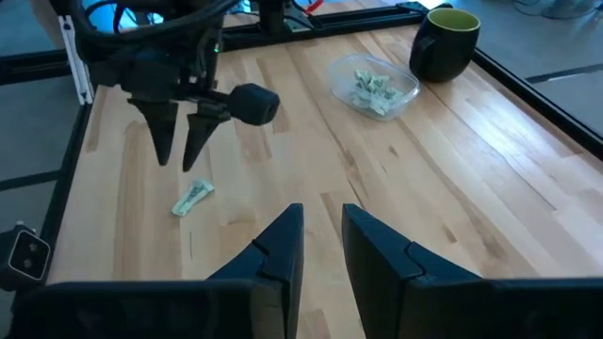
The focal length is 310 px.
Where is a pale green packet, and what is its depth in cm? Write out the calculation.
Position in the image: (202, 187)
Endpoints: (174, 214), (206, 182)
Apparent size = sqrt((206 - 174)^2 + (214 - 182)^2) = 45 px
Actual size: about 5.7 cm
Depth = focal length * actual size / apparent size = 310 * 5.7 / 45 = 39.3 cm
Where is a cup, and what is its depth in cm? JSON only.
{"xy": [445, 42], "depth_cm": 49.2}
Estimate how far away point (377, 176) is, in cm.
41.8
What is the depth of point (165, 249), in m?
0.349
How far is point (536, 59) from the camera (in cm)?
232.8
